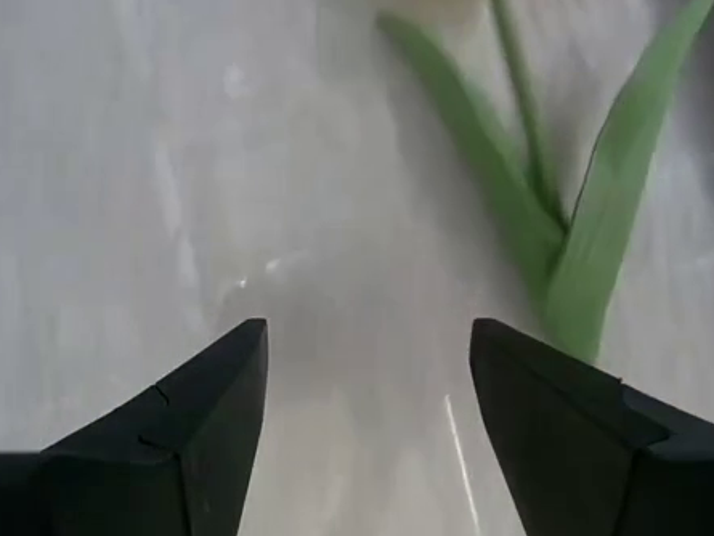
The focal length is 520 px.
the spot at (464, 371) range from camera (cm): 15.5
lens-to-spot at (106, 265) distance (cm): 15.9
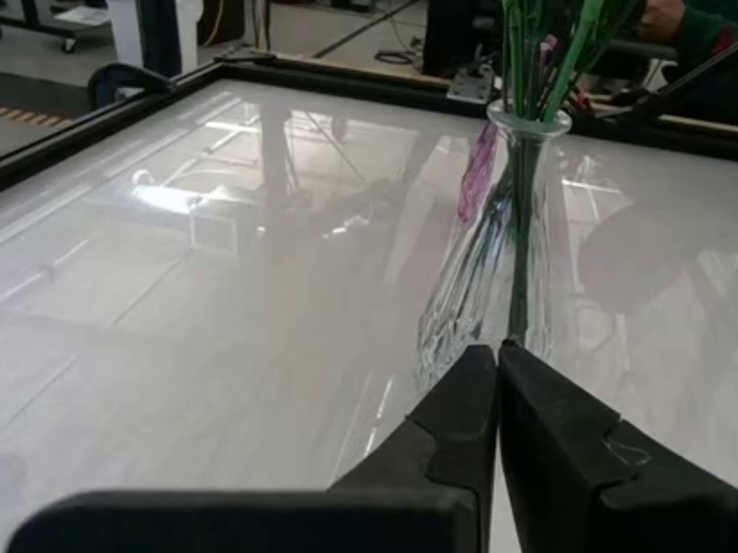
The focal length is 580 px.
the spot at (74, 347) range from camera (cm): 33.5
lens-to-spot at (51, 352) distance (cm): 33.0
